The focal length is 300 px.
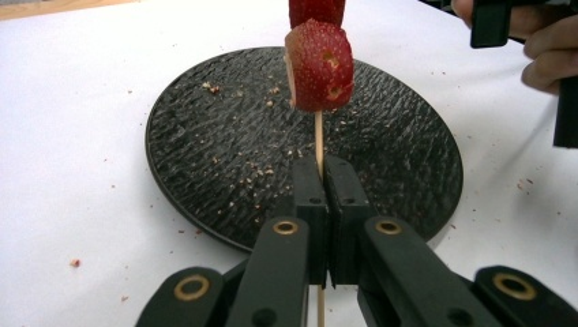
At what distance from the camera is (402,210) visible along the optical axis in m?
0.17

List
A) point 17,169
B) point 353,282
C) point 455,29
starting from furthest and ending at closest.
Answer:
point 455,29 → point 17,169 → point 353,282

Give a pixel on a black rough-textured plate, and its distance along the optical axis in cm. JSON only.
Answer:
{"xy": [205, 149], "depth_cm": 18.8}

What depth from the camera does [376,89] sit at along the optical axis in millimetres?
253

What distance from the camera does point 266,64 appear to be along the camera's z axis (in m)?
0.26

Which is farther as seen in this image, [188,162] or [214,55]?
[214,55]

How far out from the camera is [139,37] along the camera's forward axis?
29.8 centimetres

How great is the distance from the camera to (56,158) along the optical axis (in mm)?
186

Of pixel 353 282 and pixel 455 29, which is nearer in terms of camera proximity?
pixel 353 282

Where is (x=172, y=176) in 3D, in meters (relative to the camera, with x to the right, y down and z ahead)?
(-0.064, 0.007, 0.161)

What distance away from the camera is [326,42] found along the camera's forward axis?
0.284 ft

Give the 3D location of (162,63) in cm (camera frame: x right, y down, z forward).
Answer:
(-11.7, -9.3, 27.2)

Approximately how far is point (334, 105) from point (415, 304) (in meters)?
0.06

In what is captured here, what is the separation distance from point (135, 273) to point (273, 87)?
0.549 feet

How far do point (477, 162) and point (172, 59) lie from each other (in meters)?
0.28

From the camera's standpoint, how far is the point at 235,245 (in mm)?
136

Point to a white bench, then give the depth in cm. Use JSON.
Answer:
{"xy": [75, 136], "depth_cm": 20.0}

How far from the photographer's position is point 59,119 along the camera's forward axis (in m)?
0.21

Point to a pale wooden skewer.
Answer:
(318, 139)

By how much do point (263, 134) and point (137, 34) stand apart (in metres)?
0.20
